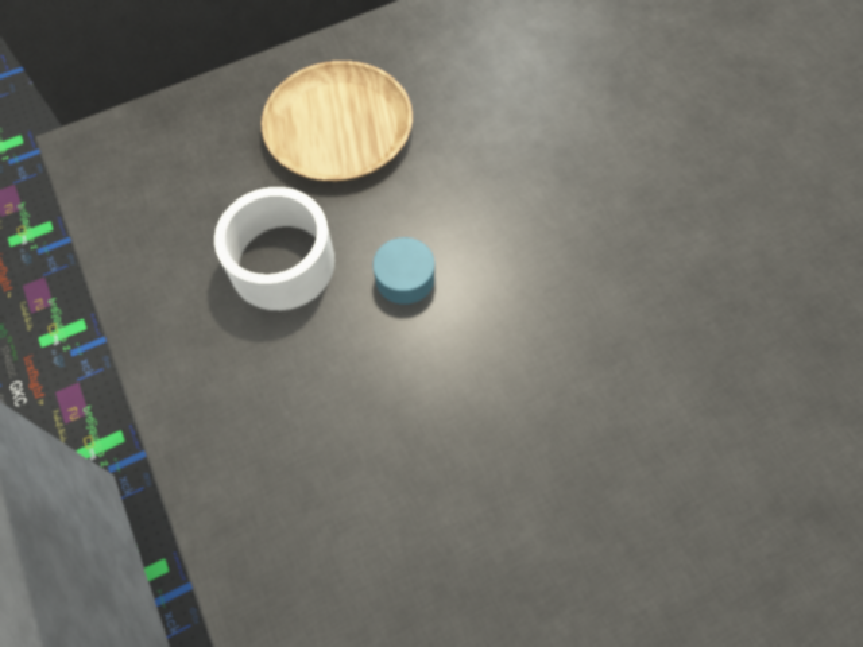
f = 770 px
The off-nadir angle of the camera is 26 degrees.
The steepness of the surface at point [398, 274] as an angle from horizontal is 0 degrees.
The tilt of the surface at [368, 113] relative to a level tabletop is 0 degrees.
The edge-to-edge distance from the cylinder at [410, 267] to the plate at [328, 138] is 0.08m.
